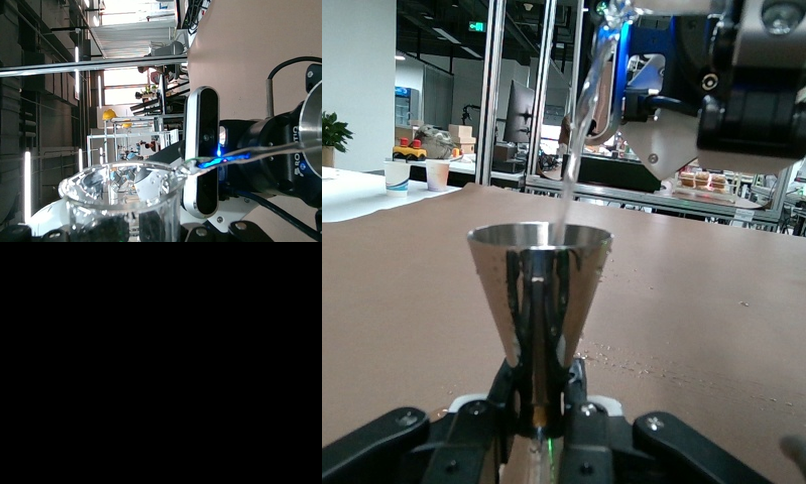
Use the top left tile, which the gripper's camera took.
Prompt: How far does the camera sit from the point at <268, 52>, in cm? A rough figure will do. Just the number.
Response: 49

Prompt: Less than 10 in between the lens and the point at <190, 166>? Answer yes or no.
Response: yes

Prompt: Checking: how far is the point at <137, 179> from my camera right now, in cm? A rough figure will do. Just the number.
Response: 13

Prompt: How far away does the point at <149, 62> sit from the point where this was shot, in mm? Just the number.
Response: 1342

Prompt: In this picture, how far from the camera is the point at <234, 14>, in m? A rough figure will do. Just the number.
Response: 0.64

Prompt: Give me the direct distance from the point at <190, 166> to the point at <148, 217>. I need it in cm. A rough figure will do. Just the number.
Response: 7

